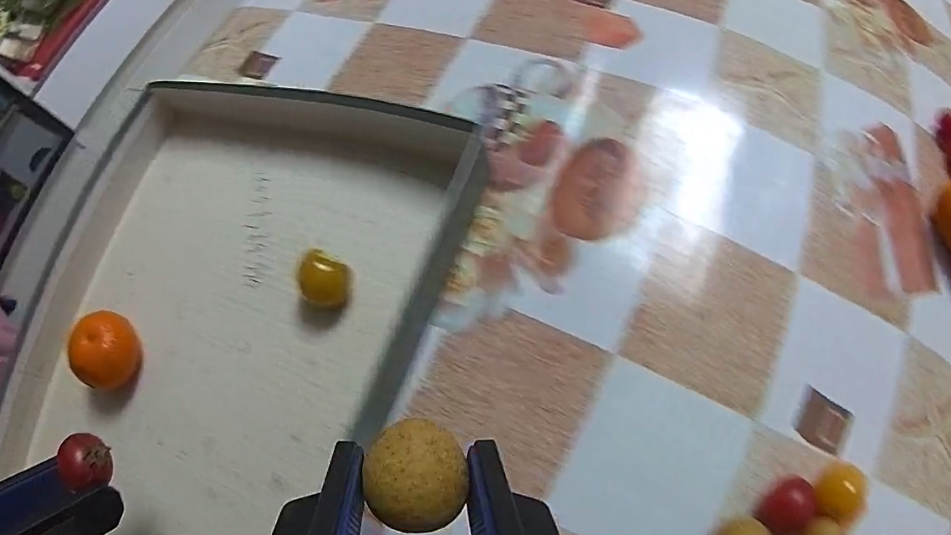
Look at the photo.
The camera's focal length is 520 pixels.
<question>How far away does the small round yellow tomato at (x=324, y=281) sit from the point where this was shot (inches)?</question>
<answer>7.8 inches</answer>
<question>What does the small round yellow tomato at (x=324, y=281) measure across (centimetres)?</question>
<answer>2.3 centimetres</answer>
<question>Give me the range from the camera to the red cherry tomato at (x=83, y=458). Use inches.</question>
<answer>5.9 inches</answer>
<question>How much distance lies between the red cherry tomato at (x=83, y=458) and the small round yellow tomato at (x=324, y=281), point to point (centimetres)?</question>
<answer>11.4 centimetres</answer>
